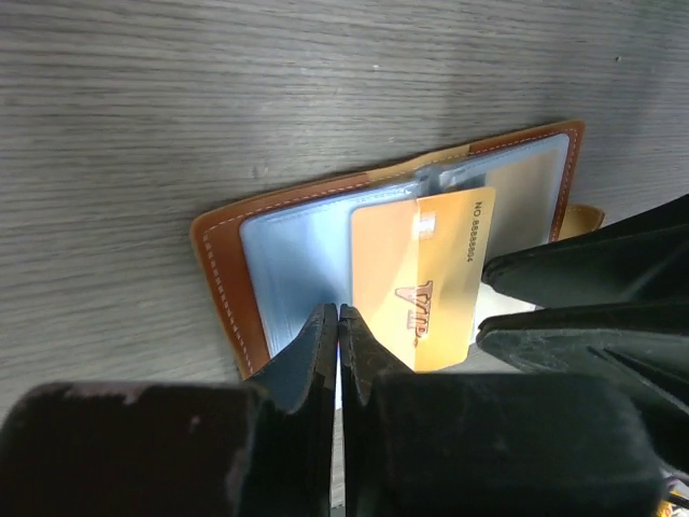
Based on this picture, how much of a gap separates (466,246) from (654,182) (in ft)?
0.463

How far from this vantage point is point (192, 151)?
112mm

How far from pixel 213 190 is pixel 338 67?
0.163 feet

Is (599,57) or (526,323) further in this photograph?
(599,57)

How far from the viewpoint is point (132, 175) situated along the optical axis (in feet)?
0.356

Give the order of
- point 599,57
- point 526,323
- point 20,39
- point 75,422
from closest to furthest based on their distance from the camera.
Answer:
point 75,422 → point 20,39 → point 526,323 → point 599,57

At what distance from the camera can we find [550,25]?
14.6cm

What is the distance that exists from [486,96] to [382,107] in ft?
0.138

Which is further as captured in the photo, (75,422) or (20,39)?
(20,39)

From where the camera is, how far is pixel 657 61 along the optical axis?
0.179 meters

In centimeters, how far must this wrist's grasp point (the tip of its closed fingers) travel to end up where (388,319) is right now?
2.4

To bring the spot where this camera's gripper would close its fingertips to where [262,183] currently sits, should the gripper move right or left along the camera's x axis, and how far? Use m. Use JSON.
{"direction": "left", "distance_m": 0.022}

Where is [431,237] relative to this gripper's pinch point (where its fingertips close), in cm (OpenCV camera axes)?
(3.4, -2.7, 0.2)

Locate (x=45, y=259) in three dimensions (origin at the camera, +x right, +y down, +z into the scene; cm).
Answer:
(-7.8, 0.0, 10.9)

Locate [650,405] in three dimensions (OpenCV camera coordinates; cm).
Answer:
(10.3, 4.9, 14.2)

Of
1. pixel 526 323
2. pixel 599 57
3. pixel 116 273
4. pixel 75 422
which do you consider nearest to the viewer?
pixel 75 422

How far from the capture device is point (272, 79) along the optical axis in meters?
0.113

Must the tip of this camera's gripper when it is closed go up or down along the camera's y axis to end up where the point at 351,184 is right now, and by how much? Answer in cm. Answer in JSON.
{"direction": "up", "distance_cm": 4.3}

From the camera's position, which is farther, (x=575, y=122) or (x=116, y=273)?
(x=575, y=122)

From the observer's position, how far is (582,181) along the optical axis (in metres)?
0.196

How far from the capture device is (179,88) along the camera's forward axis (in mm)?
104

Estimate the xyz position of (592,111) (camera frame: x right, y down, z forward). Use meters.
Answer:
(0.104, -0.063, 0.176)

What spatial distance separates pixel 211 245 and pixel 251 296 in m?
0.022

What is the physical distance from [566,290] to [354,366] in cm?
11.8

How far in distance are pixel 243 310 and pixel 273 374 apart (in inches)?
2.25

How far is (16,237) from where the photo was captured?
0.104 metres

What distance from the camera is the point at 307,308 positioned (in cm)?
14.6
